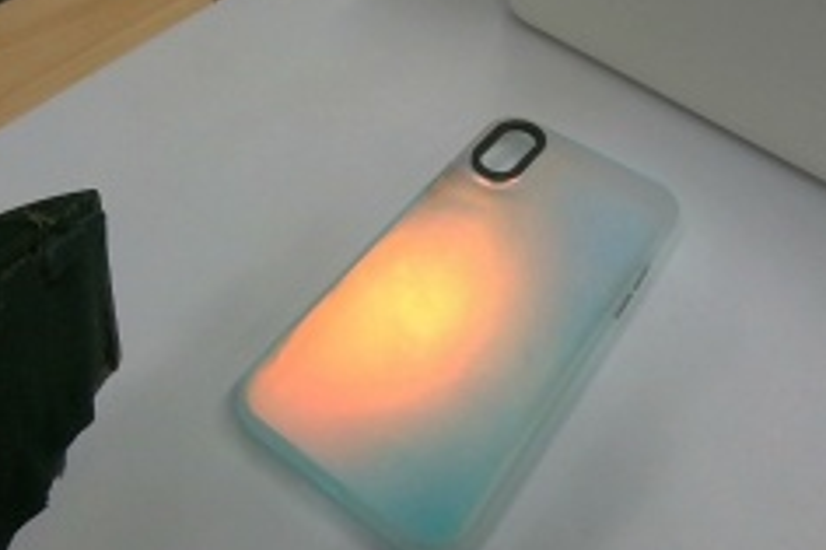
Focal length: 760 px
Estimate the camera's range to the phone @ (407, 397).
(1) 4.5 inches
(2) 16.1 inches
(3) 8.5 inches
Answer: 3
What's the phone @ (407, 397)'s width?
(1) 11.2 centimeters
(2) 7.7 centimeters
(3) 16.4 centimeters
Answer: 2
